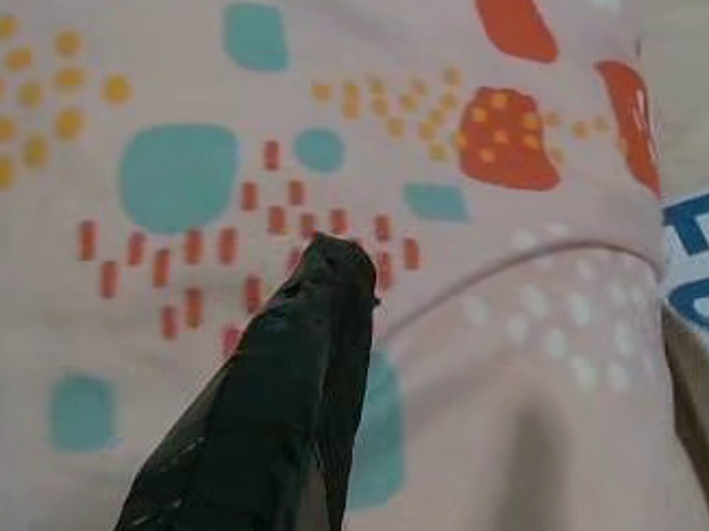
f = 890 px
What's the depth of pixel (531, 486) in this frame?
around 19.2 centimetres
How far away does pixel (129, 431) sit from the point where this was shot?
around 19.6 centimetres
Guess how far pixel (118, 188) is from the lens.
around 20.7 centimetres
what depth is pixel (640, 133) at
around 25.6 centimetres
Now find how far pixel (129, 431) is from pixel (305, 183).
around 6.6 centimetres
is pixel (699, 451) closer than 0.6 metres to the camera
yes
